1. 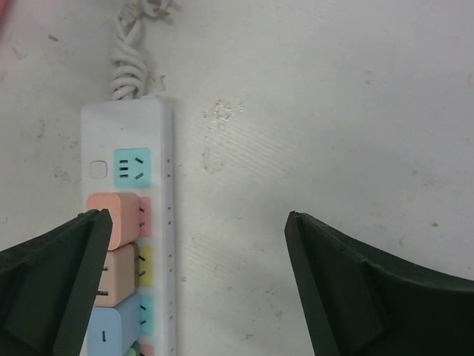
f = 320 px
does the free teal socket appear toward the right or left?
left
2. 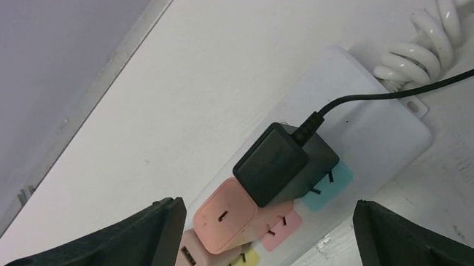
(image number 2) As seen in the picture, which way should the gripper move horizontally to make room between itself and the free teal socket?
left
